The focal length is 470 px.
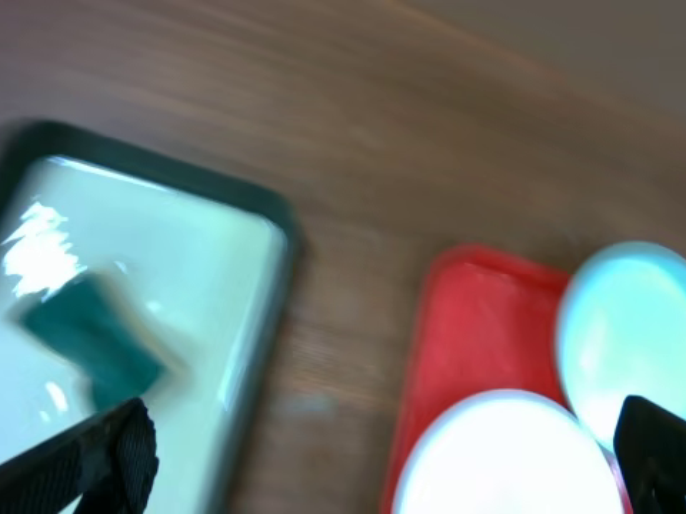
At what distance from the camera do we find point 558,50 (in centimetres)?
44.3

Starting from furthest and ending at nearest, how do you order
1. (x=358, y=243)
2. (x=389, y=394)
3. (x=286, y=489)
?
(x=358, y=243)
(x=389, y=394)
(x=286, y=489)

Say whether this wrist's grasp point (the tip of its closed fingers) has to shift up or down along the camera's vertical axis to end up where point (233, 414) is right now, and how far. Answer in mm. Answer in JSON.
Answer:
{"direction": "down", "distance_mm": 71}

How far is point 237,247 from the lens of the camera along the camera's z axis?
346 mm

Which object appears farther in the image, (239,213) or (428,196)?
(428,196)

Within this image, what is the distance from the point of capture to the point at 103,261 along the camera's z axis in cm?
32.5

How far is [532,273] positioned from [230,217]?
24.8 cm

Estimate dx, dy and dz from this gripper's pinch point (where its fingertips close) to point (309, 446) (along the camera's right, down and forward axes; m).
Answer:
(-0.030, 0.096, 0.227)

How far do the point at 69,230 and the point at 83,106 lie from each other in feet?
0.32

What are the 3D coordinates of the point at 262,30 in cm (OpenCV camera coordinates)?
(-6.9, -19.5, 40.7)

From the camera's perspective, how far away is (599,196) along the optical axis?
1.432 ft

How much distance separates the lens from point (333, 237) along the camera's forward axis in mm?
368

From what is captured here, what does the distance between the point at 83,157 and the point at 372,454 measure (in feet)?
0.94

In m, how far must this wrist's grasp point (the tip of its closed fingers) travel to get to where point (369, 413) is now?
0.25

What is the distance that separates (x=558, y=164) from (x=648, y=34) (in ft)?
0.45

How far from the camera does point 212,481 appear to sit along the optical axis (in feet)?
0.99

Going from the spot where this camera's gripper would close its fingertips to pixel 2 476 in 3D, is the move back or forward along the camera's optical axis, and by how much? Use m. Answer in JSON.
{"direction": "back", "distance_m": 0.027}

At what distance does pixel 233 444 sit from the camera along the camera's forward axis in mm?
311

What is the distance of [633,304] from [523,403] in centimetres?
15.2

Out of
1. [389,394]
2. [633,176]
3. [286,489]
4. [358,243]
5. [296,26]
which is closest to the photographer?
[286,489]

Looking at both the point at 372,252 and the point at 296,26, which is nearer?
the point at 372,252

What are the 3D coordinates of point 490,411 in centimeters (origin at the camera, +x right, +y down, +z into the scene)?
(10.9, 11.5, 33.4)

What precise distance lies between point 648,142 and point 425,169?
0.27 metres

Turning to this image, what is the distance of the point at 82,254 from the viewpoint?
324 millimetres

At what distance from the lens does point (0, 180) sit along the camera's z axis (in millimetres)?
307

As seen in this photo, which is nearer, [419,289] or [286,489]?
[286,489]

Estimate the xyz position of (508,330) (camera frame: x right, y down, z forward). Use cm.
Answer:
(13.7, 6.1, 37.4)
